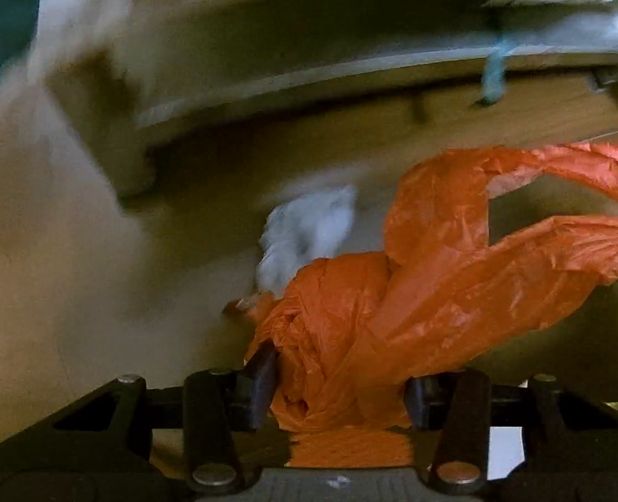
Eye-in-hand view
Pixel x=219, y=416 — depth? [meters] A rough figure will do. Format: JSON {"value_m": 0.08}
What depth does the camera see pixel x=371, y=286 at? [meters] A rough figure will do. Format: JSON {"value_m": 0.12}
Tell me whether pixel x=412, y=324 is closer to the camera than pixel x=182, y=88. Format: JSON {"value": true}
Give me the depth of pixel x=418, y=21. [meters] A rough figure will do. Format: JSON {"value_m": 0.23}
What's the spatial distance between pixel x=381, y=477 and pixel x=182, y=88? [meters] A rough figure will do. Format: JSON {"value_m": 0.20}
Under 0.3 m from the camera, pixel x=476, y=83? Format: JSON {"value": false}
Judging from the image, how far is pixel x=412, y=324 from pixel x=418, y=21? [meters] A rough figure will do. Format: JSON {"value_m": 0.21}
